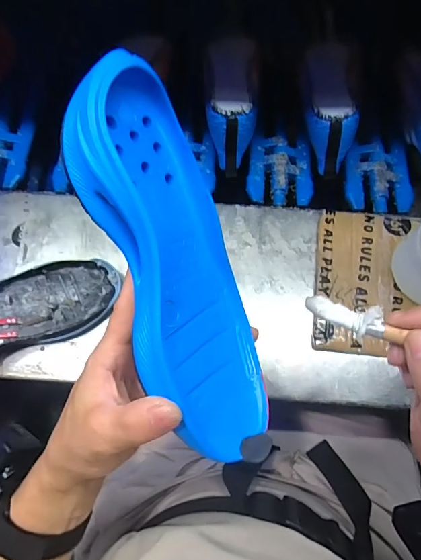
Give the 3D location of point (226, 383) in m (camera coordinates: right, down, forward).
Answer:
(0.011, 0.071, 0.259)

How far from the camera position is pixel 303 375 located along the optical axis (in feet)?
1.408

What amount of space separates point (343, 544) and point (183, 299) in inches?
11.05

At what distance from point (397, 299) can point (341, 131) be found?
8.62 inches

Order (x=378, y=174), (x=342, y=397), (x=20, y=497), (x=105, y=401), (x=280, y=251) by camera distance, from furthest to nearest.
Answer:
1. (x=378, y=174)
2. (x=280, y=251)
3. (x=342, y=397)
4. (x=20, y=497)
5. (x=105, y=401)

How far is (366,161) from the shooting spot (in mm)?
568

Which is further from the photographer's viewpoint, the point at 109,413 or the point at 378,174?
the point at 378,174

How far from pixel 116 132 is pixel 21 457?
0.829ft

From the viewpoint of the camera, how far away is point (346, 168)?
22.05 inches

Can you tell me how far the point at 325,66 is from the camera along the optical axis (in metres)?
0.542

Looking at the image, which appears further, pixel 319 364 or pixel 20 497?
pixel 319 364

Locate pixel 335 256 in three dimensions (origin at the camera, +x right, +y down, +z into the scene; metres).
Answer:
(0.152, -0.029, 0.464)

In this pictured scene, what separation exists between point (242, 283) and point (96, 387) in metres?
0.250

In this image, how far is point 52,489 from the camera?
0.865 feet

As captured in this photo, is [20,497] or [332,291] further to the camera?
[332,291]

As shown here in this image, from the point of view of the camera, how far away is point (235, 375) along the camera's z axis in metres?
0.268

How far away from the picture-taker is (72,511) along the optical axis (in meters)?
0.277

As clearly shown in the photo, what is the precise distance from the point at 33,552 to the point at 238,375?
0.189 meters

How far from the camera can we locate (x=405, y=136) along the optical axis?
22.02 inches

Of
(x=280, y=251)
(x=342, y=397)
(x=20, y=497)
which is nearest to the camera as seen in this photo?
(x=20, y=497)

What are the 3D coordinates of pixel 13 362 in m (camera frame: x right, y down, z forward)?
(-0.225, 0.095, 0.436)

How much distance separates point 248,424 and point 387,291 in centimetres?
28.2

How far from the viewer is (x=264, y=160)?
0.561 metres
